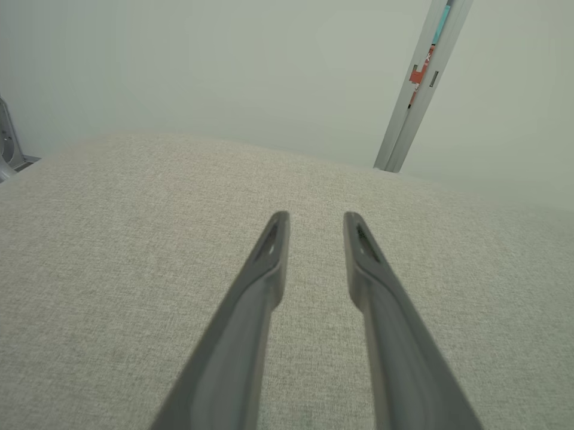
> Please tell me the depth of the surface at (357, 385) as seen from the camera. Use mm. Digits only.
181
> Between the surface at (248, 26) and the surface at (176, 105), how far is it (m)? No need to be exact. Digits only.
0.26
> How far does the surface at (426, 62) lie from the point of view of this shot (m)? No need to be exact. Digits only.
0.61
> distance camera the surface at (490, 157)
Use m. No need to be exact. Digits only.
0.72
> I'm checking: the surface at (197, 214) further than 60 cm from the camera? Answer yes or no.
No
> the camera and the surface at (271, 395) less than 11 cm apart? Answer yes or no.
No
